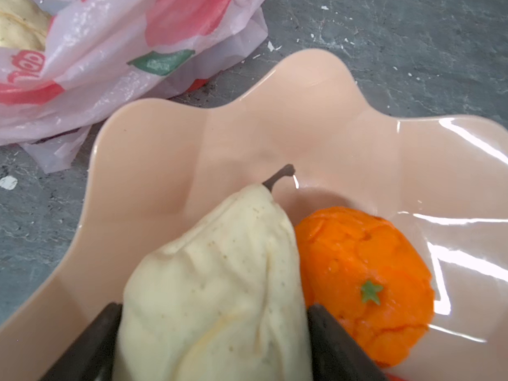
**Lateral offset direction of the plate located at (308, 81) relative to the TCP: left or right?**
right

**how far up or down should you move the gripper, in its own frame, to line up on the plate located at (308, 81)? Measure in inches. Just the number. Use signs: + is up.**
2.3

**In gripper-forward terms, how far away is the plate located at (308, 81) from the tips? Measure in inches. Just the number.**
3.0

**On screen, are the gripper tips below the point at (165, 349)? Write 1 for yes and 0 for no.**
0

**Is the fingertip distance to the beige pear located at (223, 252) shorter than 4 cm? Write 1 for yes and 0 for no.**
1

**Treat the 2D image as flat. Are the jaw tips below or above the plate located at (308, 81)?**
below

